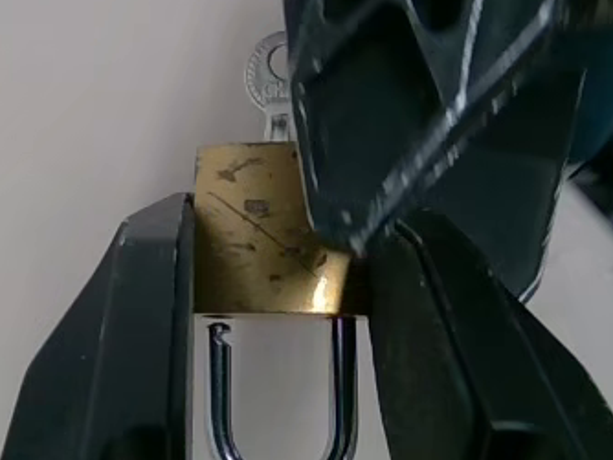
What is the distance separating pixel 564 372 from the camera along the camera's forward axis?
0.227 feet

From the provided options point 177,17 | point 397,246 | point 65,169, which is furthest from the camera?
point 177,17

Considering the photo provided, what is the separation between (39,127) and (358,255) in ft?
0.776

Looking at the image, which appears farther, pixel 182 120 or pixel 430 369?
pixel 182 120

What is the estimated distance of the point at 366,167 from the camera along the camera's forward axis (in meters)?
0.083

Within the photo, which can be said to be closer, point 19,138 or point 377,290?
point 377,290

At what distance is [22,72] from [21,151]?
4.5 centimetres

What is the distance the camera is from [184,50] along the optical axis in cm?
32.0

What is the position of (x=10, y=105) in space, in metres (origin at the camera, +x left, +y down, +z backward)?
(0.124, -0.052, -0.292)

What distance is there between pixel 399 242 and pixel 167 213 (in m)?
0.027

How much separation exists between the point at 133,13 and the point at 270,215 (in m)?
0.276

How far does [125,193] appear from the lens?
0.900 feet

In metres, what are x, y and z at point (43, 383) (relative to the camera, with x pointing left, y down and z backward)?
(0.023, 0.014, -0.062)

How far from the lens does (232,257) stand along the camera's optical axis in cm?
8.7

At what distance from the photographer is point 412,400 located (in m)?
0.079

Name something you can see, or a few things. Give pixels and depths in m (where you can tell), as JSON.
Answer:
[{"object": "brass padlock", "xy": [256, 251], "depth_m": 0.086}, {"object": "bright metal key", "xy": [268, 77]}]

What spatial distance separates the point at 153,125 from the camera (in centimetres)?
29.4

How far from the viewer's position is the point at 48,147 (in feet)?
0.925
